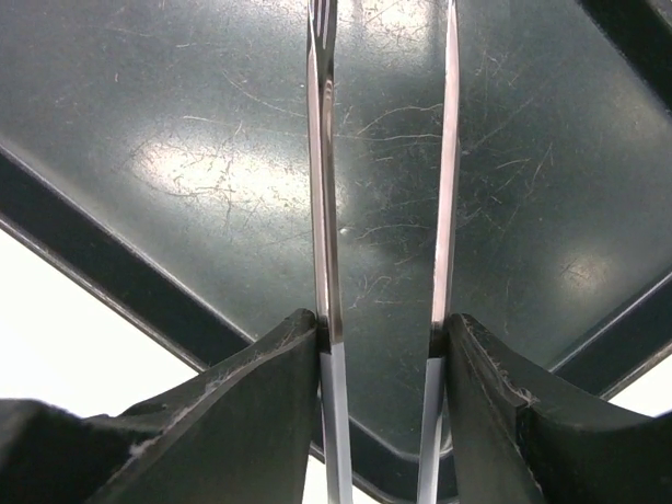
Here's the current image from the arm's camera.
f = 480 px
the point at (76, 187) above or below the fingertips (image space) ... above
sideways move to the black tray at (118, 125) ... 4.6 in to the left
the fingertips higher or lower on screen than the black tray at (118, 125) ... lower
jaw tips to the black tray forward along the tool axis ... 3.8 in
